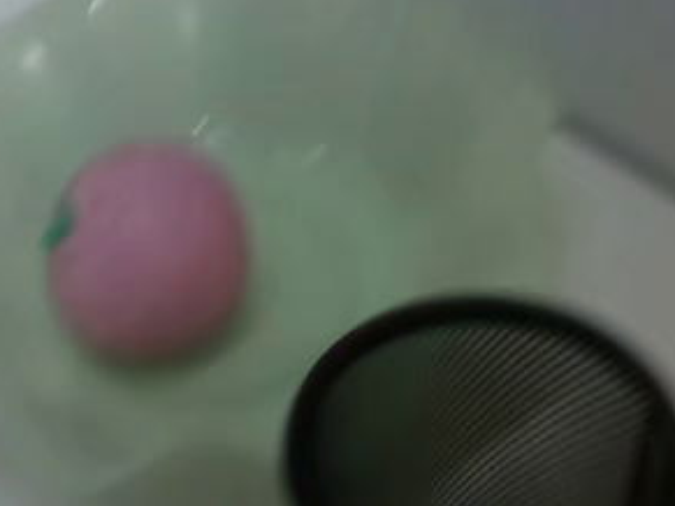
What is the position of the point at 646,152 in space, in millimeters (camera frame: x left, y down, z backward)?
(-102, -34, -480)

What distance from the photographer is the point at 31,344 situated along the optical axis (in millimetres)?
434

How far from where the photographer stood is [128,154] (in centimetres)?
41.9

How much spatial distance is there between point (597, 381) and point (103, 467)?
0.488ft

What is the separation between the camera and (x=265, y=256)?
1.519 ft

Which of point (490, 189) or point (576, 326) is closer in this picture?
point (576, 326)

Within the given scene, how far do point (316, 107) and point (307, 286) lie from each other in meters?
0.070

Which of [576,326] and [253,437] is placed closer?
[576,326]

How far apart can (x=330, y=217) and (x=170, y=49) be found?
0.085 m

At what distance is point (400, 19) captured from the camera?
1.529 feet

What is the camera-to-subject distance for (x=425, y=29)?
0.459m

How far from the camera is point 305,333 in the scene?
0.441 meters

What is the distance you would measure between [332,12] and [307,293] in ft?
0.328

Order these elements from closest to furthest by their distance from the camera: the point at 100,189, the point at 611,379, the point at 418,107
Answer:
the point at 611,379 → the point at 100,189 → the point at 418,107

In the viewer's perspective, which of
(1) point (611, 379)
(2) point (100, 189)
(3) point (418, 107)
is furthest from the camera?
(3) point (418, 107)

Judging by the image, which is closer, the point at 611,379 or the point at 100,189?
the point at 611,379

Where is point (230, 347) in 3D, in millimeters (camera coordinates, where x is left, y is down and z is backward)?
(33, 29, -437)

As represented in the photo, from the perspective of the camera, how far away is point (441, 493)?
14.33 inches

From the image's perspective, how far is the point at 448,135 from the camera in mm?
450

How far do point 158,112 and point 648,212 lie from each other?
0.559 ft

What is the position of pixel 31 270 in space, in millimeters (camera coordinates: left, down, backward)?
(100, 6, -452)

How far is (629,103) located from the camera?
18.65 inches

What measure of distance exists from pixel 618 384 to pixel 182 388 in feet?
0.534
